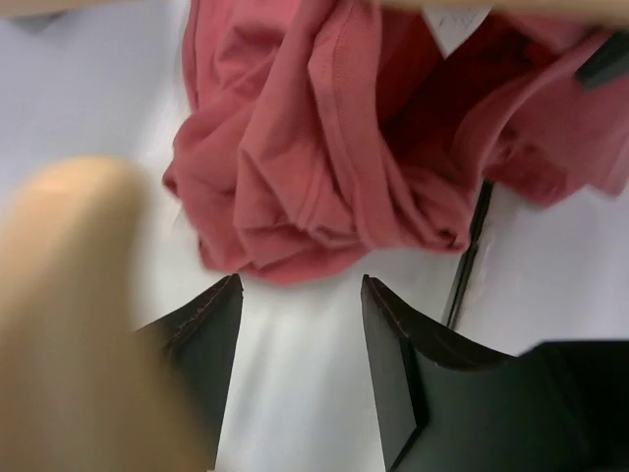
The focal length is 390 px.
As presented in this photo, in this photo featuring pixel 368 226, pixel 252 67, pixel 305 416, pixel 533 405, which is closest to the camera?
pixel 533 405

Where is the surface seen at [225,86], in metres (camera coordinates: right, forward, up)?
(-0.061, 0.253, 0.099)

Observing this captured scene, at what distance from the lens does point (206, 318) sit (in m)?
0.10

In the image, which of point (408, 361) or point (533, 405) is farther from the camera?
point (408, 361)

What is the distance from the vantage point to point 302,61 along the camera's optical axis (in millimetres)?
165

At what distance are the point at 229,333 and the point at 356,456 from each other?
21.0 centimetres

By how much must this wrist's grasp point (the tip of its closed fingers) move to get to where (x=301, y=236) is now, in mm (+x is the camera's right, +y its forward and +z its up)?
(-4, 85, 19)

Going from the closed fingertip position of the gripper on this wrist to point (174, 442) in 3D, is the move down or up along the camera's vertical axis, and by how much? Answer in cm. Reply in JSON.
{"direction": "down", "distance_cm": 2.6}

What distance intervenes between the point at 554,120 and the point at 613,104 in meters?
0.03

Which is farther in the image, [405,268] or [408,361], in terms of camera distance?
[405,268]

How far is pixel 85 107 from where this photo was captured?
30.4cm

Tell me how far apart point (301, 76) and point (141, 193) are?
0.19 m

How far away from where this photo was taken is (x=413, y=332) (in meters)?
0.09

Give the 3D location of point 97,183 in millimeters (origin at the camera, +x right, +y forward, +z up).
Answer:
(-165, 286, 40)

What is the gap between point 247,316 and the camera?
29.2 cm

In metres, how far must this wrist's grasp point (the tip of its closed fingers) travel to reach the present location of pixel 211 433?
0.06

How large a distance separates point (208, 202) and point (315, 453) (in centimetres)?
20.0

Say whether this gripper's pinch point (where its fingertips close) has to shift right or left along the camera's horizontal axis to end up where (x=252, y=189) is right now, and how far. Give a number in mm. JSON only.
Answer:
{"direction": "left", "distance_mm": 28}

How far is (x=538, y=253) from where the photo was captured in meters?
0.31

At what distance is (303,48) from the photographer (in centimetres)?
16.3

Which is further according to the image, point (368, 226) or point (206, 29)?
point (206, 29)

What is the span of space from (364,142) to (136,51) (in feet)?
0.81

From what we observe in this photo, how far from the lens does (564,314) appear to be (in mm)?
305

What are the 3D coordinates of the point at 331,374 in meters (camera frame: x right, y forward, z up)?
(0.010, 0.291, -0.104)

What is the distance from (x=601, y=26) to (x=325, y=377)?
0.847 feet

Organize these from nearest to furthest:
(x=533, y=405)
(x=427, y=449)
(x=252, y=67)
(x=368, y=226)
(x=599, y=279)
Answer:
(x=533, y=405)
(x=427, y=449)
(x=368, y=226)
(x=252, y=67)
(x=599, y=279)

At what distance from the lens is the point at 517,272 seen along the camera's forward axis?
308 mm
